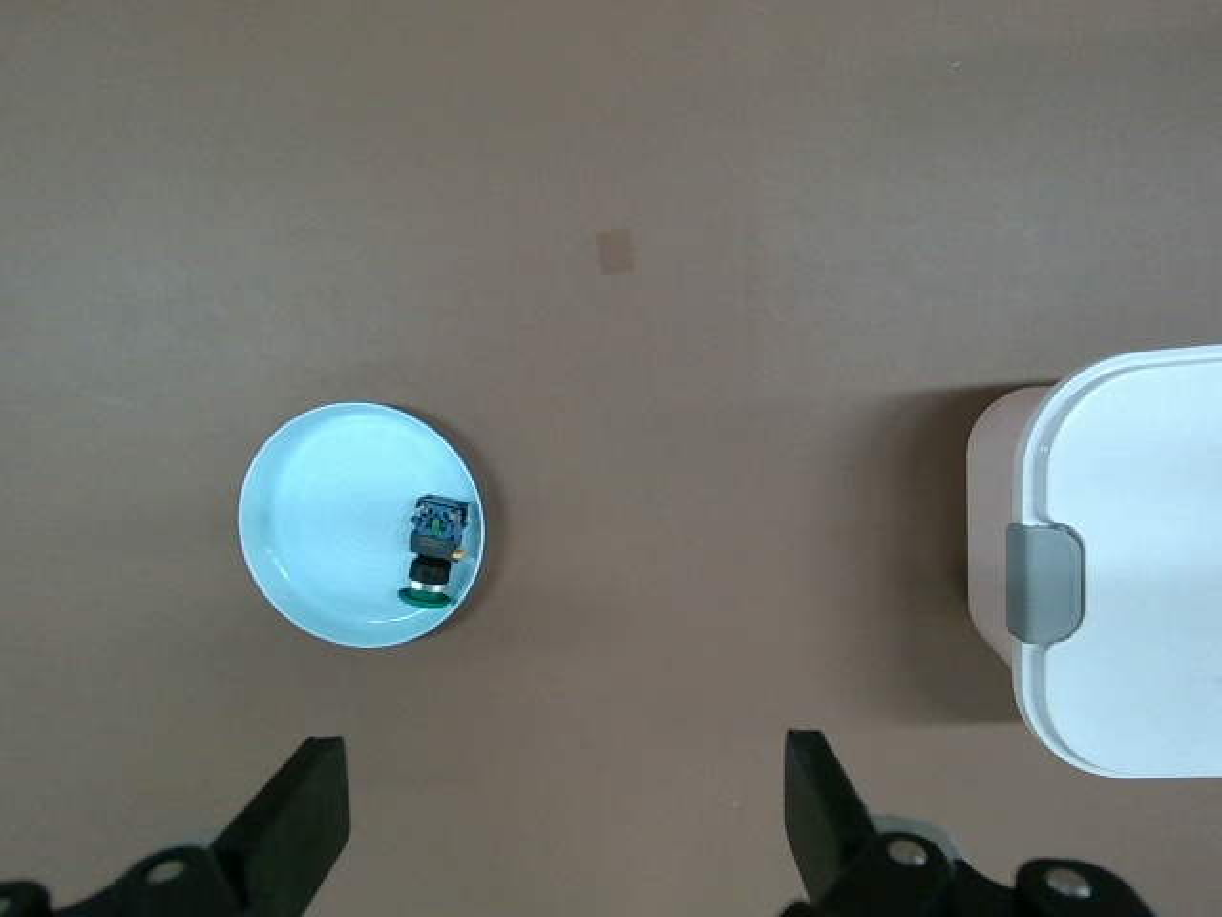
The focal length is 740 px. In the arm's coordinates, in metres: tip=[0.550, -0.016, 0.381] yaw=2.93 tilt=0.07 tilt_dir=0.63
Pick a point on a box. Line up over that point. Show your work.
Box: at (1125, 556)
Where the gripper would land: (629, 474)
Offset right in the picture ≈ 0.265 m
Offset up in the picture ≈ -0.023 m
Picture right, in the arm's axes = (cos(yaw), sin(yaw)) = (cos(2.93), sin(2.93)) = (-0.978, 0.210)
Picture up, in the arm's axes = (-sin(yaw), cos(yaw)) = (-0.210, -0.978)
Move = offset right · picture right + offset up · picture up = 0.265 · (-0.978, 0.210) + (-0.023) · (-0.210, -0.978) = (-0.254, 0.078) m
New position = tip + move = (0.550, -0.016) + (-0.254, 0.078) = (0.296, 0.062) m
Length of the move = √((-0.254)² + 0.078²) = 0.266 m
Lined up already (within 0.02 m)? 0.266 ≥ 0.02, so no
